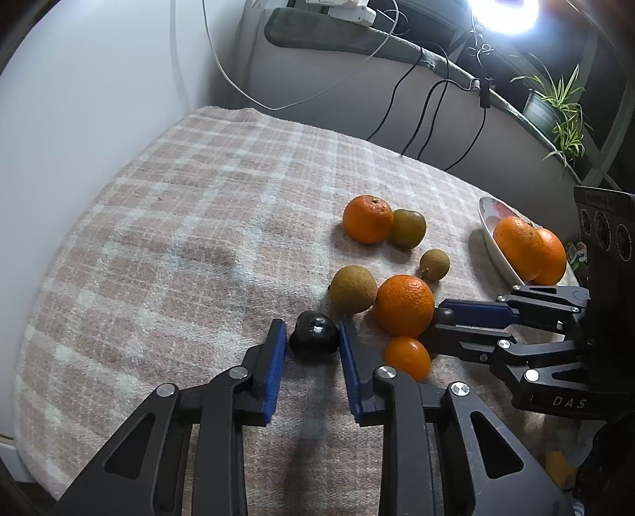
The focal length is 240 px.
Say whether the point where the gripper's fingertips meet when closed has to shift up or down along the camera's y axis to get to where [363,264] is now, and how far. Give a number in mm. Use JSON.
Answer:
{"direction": "up", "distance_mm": 34}

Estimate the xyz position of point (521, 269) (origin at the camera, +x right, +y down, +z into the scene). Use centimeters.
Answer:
(20.7, 0.6, 17.7)

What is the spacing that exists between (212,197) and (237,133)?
13.0 cm

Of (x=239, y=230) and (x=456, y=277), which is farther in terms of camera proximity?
(x=456, y=277)

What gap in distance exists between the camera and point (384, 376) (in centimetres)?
7.5

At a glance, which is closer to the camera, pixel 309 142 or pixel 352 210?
pixel 352 210

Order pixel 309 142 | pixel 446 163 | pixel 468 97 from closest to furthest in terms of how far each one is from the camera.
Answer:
pixel 309 142
pixel 468 97
pixel 446 163

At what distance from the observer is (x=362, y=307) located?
0.424 feet

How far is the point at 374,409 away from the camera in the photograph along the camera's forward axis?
0.217 feet

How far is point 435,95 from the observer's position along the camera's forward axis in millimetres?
350

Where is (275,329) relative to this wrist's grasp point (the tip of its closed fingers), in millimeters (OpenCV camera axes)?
(-17, -4, -20)

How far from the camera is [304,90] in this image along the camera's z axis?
0.38m

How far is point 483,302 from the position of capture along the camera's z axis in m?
0.14

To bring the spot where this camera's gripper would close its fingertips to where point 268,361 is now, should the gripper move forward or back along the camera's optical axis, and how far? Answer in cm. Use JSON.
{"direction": "back", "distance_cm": 4.4}

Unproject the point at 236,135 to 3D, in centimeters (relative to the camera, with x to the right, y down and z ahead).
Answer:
(-9.1, -15.2, 25.2)

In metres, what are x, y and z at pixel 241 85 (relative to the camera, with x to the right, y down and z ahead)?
(-0.142, -0.358, 0.378)

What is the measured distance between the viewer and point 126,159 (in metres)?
0.18

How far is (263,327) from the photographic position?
12.4 centimetres

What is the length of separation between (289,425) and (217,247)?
11.2 centimetres

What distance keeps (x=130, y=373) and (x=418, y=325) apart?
0.15 metres

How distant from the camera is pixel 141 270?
0.402 feet

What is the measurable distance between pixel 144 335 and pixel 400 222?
0.19 meters

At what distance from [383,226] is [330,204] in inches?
2.16

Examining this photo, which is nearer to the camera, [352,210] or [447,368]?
[447,368]

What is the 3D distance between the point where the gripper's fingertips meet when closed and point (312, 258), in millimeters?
49

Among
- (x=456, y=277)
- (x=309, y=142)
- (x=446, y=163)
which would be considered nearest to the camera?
(x=456, y=277)

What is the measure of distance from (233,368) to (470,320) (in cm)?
14.9
